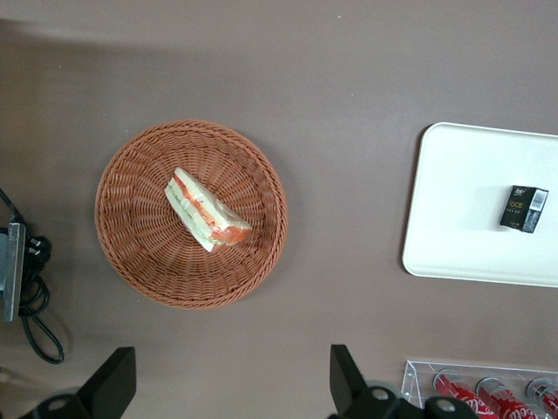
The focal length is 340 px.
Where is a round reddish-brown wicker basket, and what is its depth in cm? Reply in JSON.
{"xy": [131, 228], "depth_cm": 54.8}
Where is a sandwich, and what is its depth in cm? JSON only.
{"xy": [208, 212], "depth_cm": 50.0}
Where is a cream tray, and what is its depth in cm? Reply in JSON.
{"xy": [461, 228], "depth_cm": 59.7}
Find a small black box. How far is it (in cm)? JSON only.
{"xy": [523, 208], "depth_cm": 55.8}
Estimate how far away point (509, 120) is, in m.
0.58
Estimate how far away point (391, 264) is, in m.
0.60
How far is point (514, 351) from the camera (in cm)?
63.3
